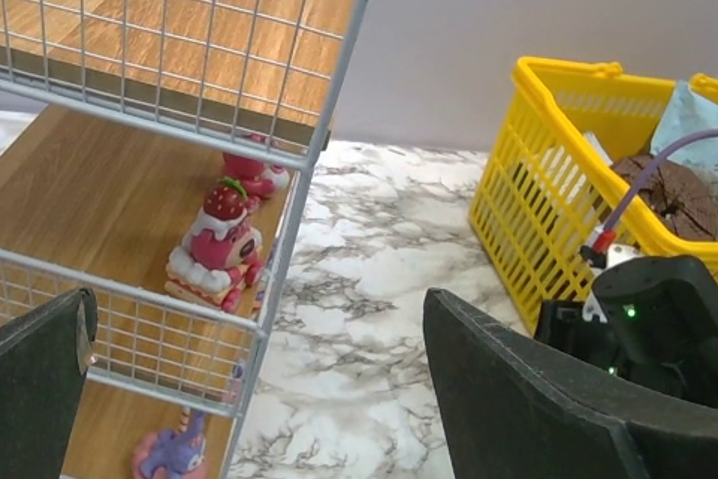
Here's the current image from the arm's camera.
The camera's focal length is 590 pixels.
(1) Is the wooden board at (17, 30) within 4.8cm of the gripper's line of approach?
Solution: no
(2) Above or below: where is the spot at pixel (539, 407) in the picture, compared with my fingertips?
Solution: below
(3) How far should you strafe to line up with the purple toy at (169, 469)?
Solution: 8.3cm left
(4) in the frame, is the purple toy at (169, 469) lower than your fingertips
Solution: yes
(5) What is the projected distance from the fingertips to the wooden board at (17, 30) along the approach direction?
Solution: 9.6cm
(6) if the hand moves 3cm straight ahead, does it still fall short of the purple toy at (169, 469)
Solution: yes
